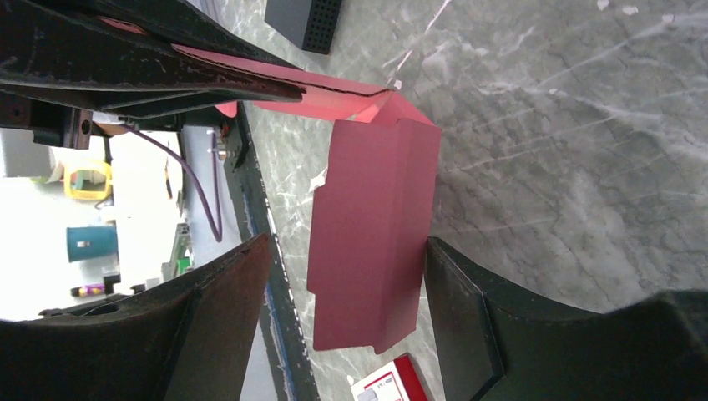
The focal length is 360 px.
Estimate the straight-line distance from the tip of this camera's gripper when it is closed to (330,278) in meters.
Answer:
0.032

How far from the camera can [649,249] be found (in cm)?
13.3

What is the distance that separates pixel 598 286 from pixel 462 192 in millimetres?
79

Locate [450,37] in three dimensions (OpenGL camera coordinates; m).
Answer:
(0.051, 0.091, -0.204)

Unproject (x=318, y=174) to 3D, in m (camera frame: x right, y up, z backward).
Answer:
(-0.039, 0.023, -0.338)

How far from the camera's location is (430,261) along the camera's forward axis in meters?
0.131

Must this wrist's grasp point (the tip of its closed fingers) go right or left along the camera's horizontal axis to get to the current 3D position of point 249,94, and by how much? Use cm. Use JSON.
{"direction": "left", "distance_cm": 4.0}

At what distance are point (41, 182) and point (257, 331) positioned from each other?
327.5 centimetres

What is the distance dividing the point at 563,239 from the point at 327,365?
0.262 meters

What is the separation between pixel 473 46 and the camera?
191 millimetres

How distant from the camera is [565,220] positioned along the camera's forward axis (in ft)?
0.517

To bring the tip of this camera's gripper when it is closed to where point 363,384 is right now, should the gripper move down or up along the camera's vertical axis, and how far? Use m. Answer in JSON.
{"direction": "down", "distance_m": 0.119}

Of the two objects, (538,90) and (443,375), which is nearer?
(443,375)

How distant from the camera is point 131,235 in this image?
2.574m

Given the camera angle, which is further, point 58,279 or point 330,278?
point 58,279

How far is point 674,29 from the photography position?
124 millimetres

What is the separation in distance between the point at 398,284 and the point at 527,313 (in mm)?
66

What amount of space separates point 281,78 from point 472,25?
0.114m

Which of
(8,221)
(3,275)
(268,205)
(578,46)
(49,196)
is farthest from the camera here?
(49,196)

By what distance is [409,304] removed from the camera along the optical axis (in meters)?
0.136

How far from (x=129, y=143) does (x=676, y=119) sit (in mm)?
3458

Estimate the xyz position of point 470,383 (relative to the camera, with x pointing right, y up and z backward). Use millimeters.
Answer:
(27, -45, -88)

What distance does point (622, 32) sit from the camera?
5.37 inches

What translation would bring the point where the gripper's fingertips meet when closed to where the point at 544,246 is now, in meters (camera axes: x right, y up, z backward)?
(0.090, -0.003, -0.016)

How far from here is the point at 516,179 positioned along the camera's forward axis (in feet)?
0.575

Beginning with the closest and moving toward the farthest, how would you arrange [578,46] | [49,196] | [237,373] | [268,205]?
[237,373] → [578,46] → [268,205] → [49,196]
